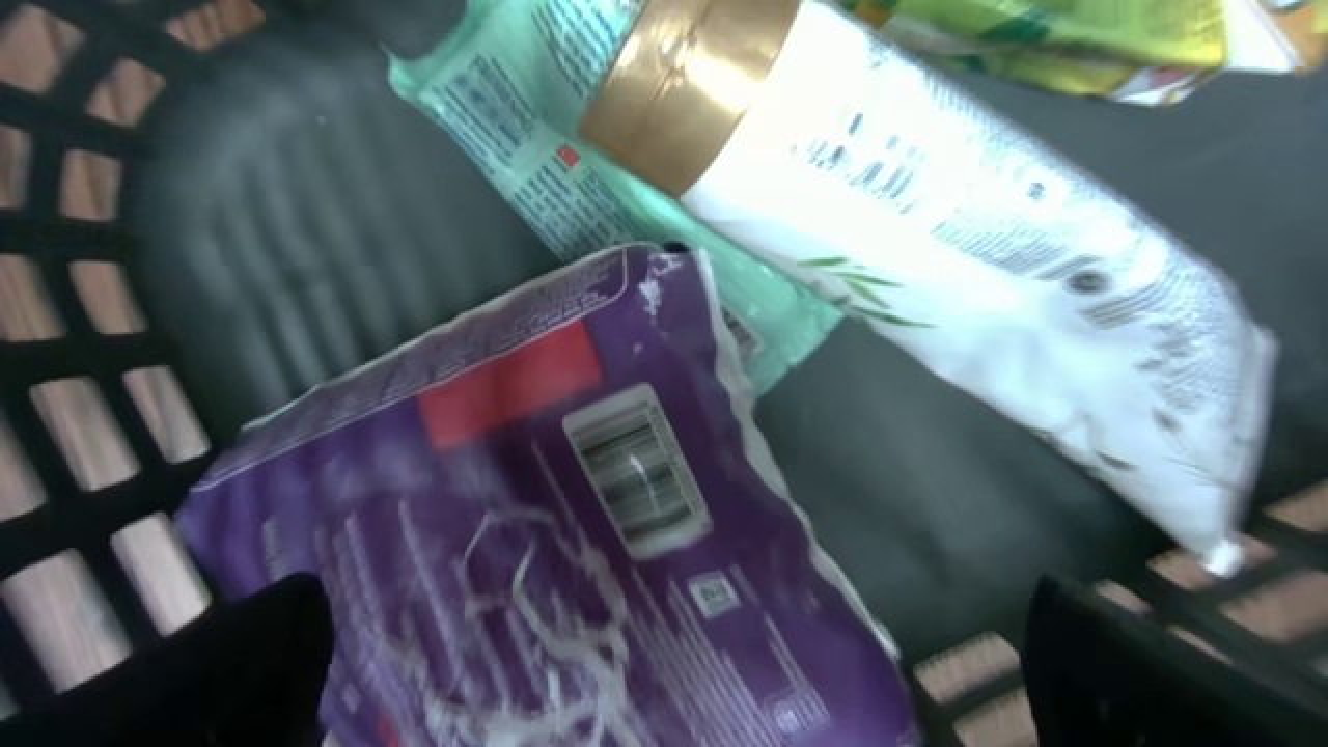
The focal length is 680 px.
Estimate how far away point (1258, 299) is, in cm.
19.8
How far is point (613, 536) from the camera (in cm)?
13.3
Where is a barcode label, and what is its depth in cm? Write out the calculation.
Position in the image: (619, 434)
Edges: (604, 400), (674, 549)
Apparent size = √((674 - 604)² + (549 - 400)²) = 165 px
Physical size ≈ 3.2 cm
Depth = focal length × physical size / apparent size = 680 × 3.2 / 165 = 13.2 cm
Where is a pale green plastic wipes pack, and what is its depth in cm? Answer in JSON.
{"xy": [505, 81], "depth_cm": 17.3}
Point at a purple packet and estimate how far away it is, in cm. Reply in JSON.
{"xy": [519, 488], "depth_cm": 13.4}
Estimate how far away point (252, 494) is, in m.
0.142
